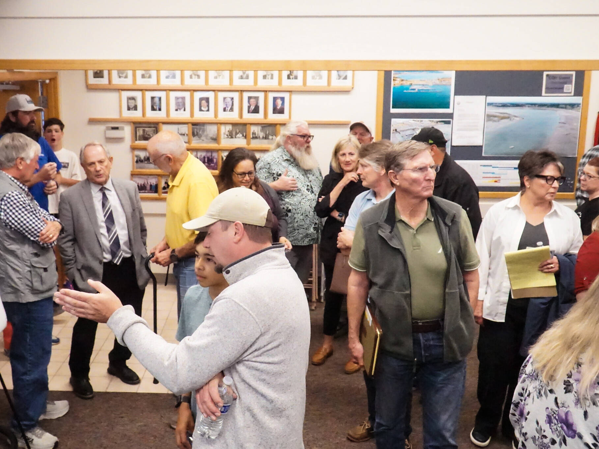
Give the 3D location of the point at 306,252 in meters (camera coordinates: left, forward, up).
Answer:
(-0.05, 4.28, -0.21)

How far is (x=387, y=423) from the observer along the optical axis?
8.01ft

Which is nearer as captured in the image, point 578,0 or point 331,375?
point 578,0

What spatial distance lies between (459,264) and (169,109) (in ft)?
7.48

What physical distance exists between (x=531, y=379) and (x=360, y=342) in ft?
3.42

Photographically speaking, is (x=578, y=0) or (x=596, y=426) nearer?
(x=596, y=426)

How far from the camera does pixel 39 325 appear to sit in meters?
3.01

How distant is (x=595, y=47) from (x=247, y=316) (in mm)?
2880

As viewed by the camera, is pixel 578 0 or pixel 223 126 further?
pixel 223 126

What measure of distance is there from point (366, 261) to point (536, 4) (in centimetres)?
195

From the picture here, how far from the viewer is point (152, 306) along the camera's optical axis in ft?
16.5

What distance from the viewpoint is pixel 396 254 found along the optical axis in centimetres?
232

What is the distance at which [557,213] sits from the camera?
9.23 ft

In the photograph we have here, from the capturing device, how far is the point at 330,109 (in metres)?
3.89

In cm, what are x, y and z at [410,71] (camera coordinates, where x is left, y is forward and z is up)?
(-66, 340, 91)

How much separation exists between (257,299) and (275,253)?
0.59ft

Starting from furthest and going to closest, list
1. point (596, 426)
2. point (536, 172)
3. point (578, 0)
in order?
point (578, 0), point (536, 172), point (596, 426)

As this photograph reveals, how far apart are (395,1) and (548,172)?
1.33 meters

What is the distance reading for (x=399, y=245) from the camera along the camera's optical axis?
2.29m

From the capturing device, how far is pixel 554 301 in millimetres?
2828

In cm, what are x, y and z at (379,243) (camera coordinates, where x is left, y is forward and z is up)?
(-33, 235, -8)

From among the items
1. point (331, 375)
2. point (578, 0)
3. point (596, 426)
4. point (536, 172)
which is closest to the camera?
point (596, 426)

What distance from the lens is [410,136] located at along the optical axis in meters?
3.68
